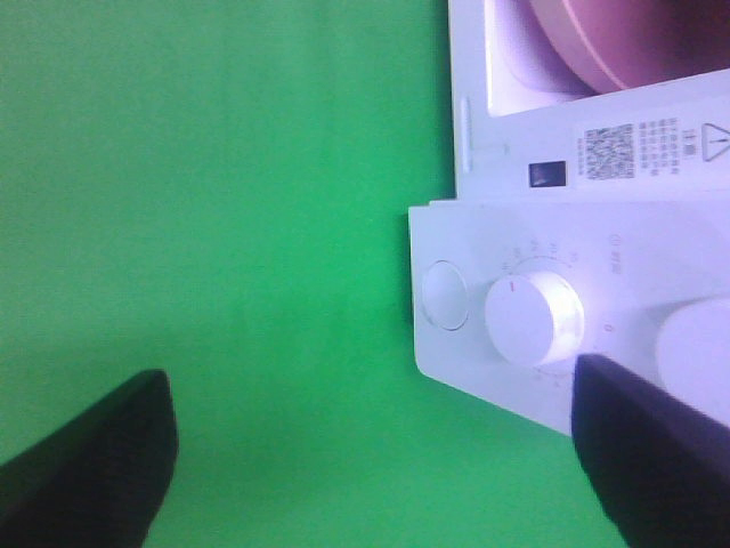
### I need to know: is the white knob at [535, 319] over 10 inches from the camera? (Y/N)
N.

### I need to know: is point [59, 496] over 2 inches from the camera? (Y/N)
Y.

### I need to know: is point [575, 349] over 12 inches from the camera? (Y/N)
N.

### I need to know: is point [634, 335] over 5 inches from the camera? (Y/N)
Y.

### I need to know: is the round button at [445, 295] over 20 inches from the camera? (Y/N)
N.

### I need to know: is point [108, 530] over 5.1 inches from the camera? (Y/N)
N.

